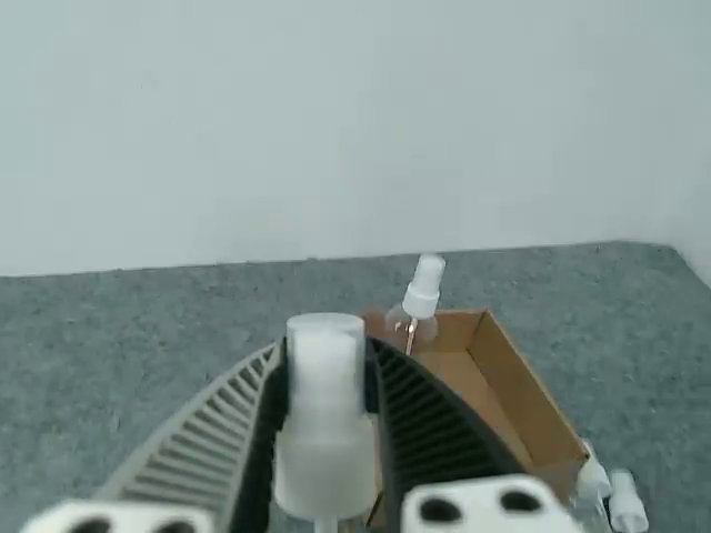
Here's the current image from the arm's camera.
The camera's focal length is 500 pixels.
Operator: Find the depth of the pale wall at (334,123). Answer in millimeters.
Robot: 582
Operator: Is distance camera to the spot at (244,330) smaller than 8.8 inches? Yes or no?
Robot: no
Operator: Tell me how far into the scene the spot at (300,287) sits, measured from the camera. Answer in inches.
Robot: 24.8
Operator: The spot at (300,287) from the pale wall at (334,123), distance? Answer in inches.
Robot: 8.0
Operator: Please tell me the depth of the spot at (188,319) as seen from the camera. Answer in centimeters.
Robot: 55.1
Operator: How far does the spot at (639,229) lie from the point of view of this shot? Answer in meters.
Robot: 0.847
